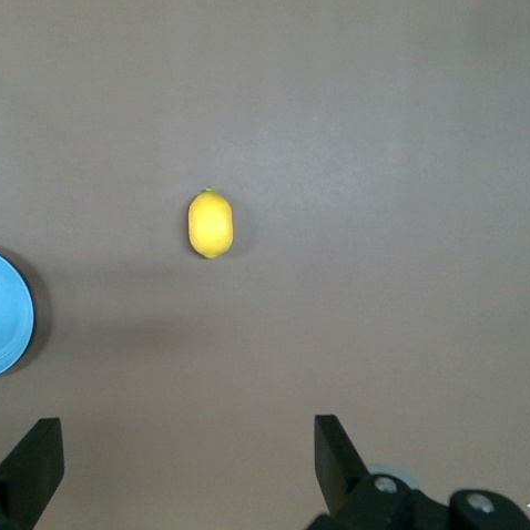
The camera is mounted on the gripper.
In the gripper's frame, the lemon at [209, 211] sits relative to its pointing line, up or down, at eight centimetres up.
The z-distance from the camera to the lemon at [209, 211] is fifty-five centimetres.
